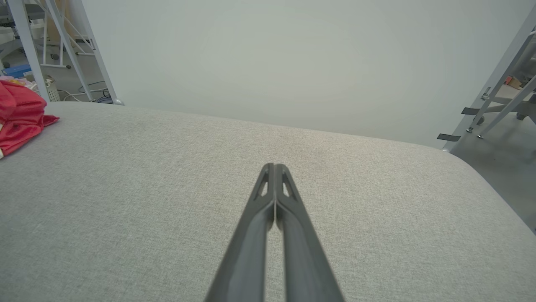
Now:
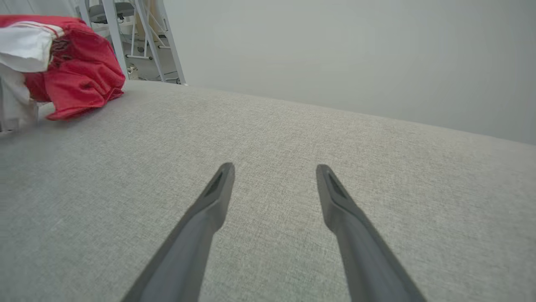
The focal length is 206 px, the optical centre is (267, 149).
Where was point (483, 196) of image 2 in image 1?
[324, 172]
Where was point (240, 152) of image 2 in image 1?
[177, 161]
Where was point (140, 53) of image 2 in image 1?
[55, 60]
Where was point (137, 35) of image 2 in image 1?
[49, 40]
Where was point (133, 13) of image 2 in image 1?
[43, 16]
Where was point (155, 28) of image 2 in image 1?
[71, 32]
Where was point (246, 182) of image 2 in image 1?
[182, 181]
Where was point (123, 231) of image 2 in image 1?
[95, 223]
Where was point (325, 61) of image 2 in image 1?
[245, 82]
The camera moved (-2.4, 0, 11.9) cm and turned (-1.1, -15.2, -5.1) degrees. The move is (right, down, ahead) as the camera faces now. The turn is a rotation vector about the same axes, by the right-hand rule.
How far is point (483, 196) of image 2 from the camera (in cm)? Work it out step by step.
In image 1: (324, 172)
Lens distortion: too large to triangulate
Estimated depth ≈ 17.7 cm
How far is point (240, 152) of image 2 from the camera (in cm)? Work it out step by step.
In image 1: (177, 161)
Lens distortion: small
With the camera's turn undone = (177, 161) rotated by (1.1, 15.2, 5.1) degrees = (236, 151)
Shift in x = 236 − 240 = -4 px, too small to triangulate
Estimated depth ≈ 23.1 cm
